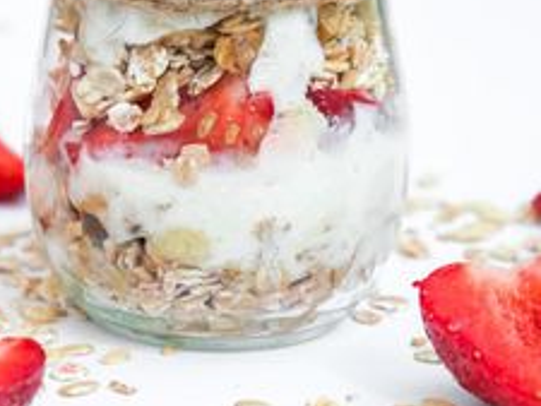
Lengthwise, the sliced strawberry at 200,126 comes in at around 36 mm.
In this image, the depth of the glass jar at 215,123 is roughly 678 mm.
The distance separating the sliced strawberry at 200,126 and the glass jar at 215,123 is roughly 3 mm.
